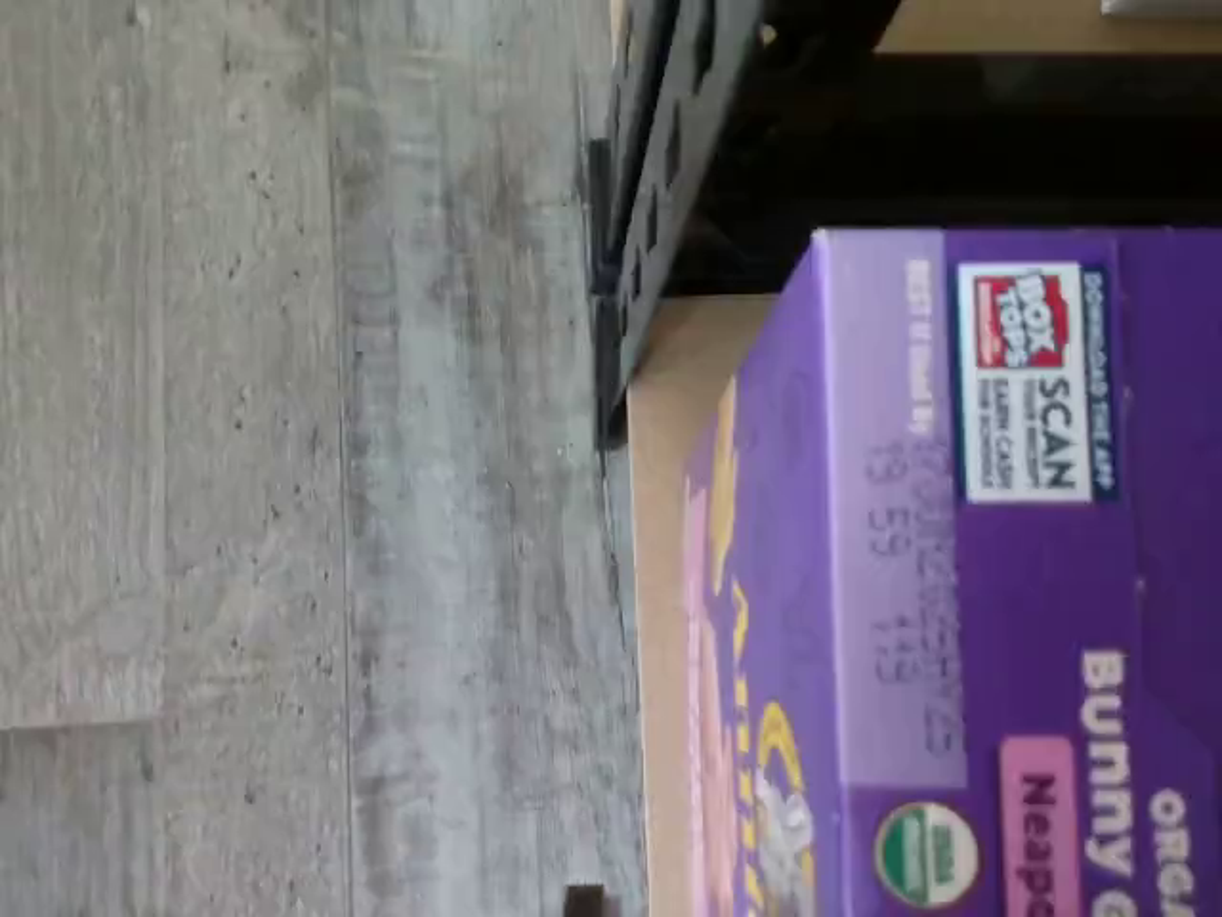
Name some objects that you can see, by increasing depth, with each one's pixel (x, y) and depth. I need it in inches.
purple snack box: [953, 598]; 4.8 in
black metal shelf frame: [667, 260]; 8.4 in

